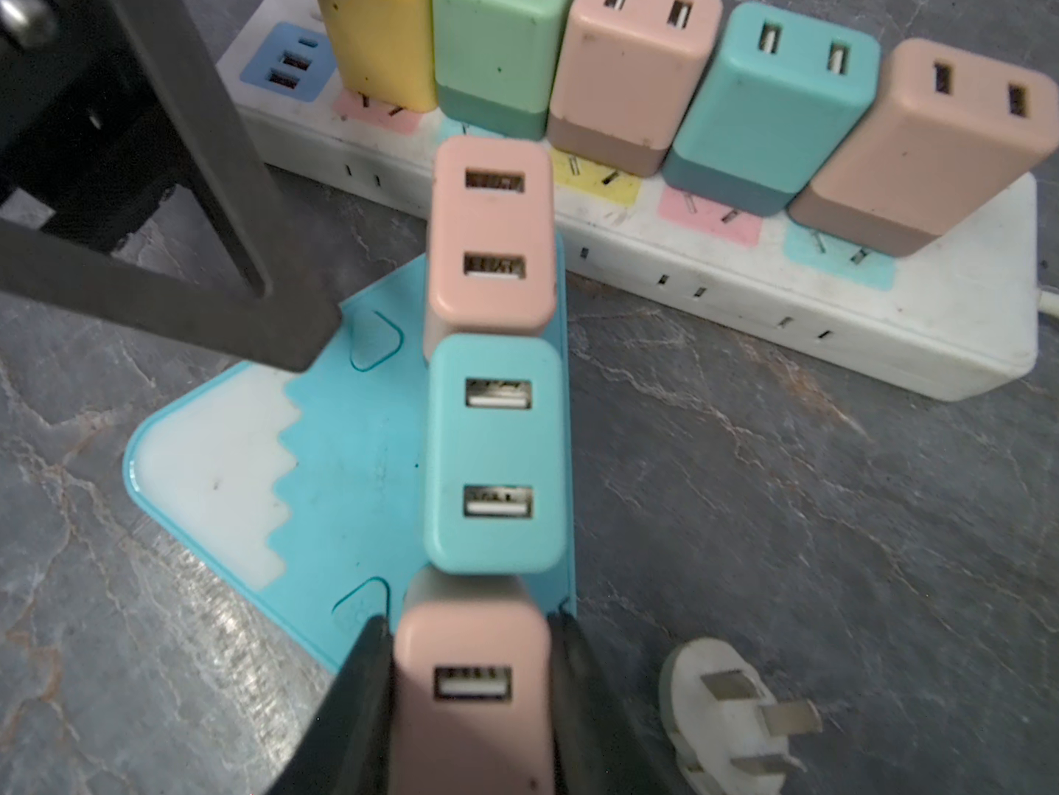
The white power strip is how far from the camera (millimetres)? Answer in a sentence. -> The distance between the lens and the white power strip is 155 mm.
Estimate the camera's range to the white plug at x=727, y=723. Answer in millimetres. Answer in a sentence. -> Relative to the camera, the white plug at x=727, y=723 sits at a depth of 130 mm.
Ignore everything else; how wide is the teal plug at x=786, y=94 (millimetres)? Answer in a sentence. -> The real width of the teal plug at x=786, y=94 is roughly 41 mm.
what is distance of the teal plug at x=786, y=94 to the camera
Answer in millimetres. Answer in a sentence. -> Looking through the camera, the teal plug at x=786, y=94 is about 134 mm away.
